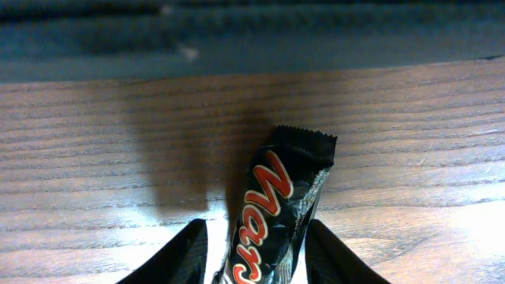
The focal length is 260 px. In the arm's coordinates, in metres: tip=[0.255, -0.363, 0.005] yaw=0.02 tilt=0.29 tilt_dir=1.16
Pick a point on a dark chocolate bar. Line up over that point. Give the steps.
Dark chocolate bar: at (292, 162)
Going straight down, the gripper lands at: (251, 233)
Gap right in the image ≈ 0.012 m
Gap up in the image ≈ 0.030 m
Image right, in the arm's axes = (cos(yaw), sin(yaw)) = (cos(0.02), sin(0.02)) = (1.000, 0.020)
Image up, in the arm's axes = (-sin(yaw), cos(yaw)) = (-0.020, 1.000)
Move = gap right × image right + gap up × image up = 0.012 × (1.000, 0.020) + 0.030 × (-0.020, 1.000) = (0.011, 0.030) m
Goal = tip + move = (0.255, -0.363) + (0.011, 0.030) = (0.266, -0.333) m
Length of the move = √(0.011² + 0.030²) = 0.032 m
Lined up already (within 0.02 m)? 0.032 ≥ 0.02, so no
